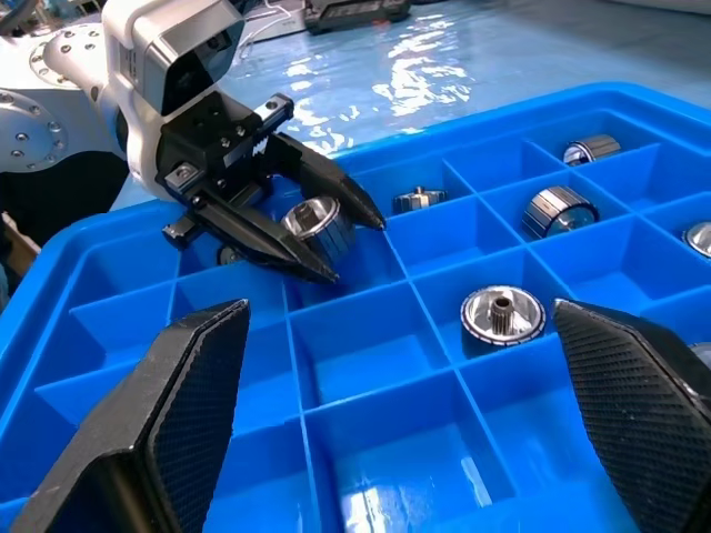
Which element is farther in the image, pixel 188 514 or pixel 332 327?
pixel 332 327

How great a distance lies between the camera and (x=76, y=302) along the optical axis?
220mm

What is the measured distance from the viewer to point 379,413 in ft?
0.50

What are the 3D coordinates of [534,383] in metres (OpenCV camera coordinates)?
(0.068, 0.043, 0.159)

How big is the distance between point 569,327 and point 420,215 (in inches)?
5.42

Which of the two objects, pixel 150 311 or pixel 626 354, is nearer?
pixel 626 354

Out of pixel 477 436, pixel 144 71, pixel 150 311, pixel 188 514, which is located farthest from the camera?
pixel 150 311

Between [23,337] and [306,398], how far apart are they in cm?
12.5

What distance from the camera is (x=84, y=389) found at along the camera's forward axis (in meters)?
0.17

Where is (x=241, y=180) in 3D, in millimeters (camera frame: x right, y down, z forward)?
(-54, -43, 223)

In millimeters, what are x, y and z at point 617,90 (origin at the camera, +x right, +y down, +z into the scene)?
(154, -100, 248)

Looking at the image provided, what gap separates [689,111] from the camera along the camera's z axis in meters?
0.22

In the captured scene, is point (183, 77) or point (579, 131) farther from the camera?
point (579, 131)

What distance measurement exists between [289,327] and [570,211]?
0.466ft

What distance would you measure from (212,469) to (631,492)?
0.234ft

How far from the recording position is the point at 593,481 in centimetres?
10.0

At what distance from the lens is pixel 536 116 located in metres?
0.25

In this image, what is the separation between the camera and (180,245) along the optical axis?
20.4 cm

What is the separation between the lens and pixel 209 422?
0.07 metres

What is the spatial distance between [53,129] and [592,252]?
286 millimetres

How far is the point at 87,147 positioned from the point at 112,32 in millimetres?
113

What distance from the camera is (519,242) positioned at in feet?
0.64

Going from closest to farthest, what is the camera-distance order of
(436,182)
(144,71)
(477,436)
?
(477,436)
(144,71)
(436,182)
